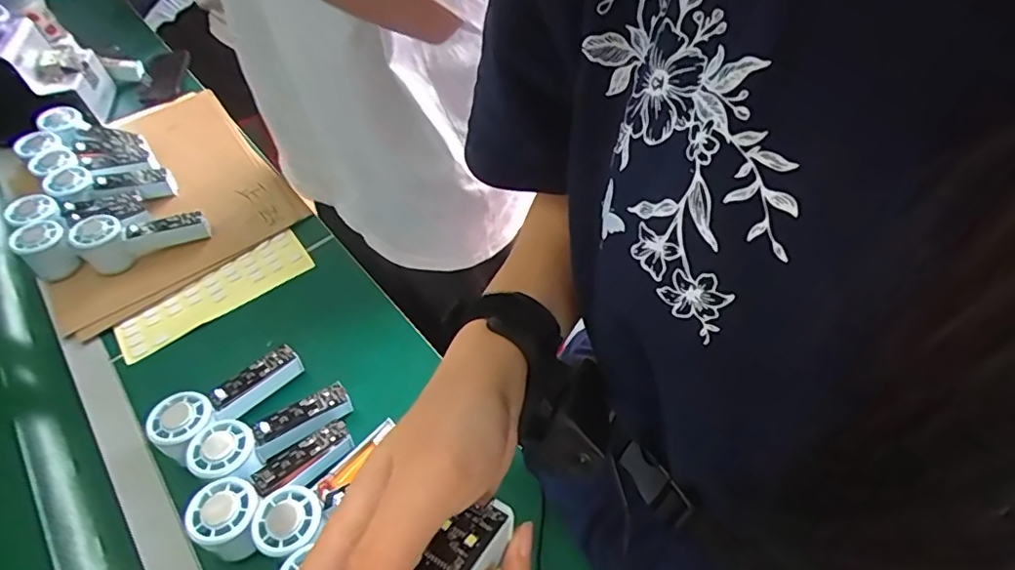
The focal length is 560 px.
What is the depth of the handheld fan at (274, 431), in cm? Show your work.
Edges: (185, 465), (352, 410)
Actual size ≈ 17.4 cm
Apparent size = √((352 − 185)² + (465 − 410)²) = 176 px
Distance = focal length × actual size / apparent size = 560 × 17.4 / 176 = 55.4 cm
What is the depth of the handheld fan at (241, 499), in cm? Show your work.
Edges: (183, 525), (352, 443)
Actual size ≈ 17.3 cm
Apparent size = √((352 − 183)² + (525 − 443)²) = 188 px
Distance = focal length × actual size / apparent size = 560 × 17.3 / 188 = 51.5 cm
